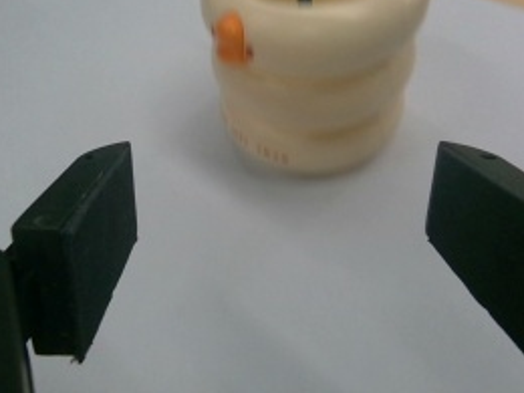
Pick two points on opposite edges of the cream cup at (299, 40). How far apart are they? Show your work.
Real size ≈ 9.6 cm
Edge pixels: (205, 18), (413, 68)
Apparent size = √((413 - 205)² + (68 - 18)²) = 214 px
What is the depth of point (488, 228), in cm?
8.1
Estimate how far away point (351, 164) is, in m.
0.223
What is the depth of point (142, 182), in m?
0.248
